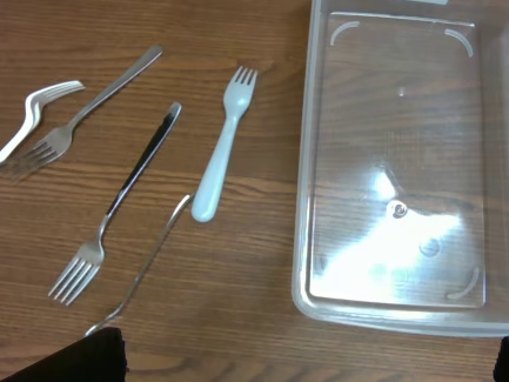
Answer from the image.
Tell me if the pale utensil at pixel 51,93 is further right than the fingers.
no
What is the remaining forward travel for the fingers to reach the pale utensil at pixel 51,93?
~30.3cm
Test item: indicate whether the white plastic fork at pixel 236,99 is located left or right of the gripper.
left
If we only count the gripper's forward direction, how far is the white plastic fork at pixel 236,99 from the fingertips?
~30.6cm
